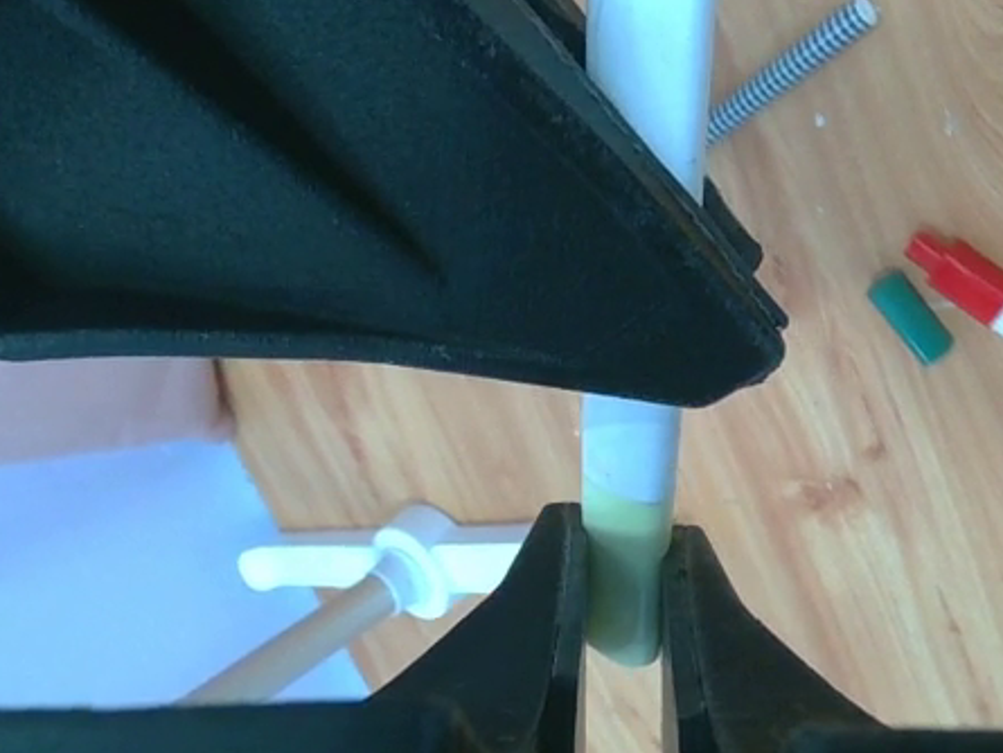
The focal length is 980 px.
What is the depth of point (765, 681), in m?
0.083
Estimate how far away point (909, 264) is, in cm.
30.4
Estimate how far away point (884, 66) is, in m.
0.279
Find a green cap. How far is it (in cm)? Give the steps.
Location: (898, 300)
Opposite edges: (880, 277), (941, 356)
Size in pixels = sqrt((941 - 880)^2 + (356 - 277)^2) = 100 px
Physical size ≈ 3.1 cm
Distance from the camera = focal length * physical size / size in pixels = 980 * 3.1 / 100 = 30.4 cm
